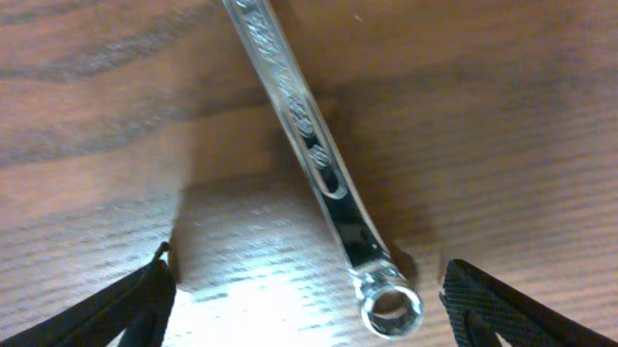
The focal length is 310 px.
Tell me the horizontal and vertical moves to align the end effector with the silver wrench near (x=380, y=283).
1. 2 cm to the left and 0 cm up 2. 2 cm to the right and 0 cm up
2
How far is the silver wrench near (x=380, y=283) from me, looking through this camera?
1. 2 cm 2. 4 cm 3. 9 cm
3
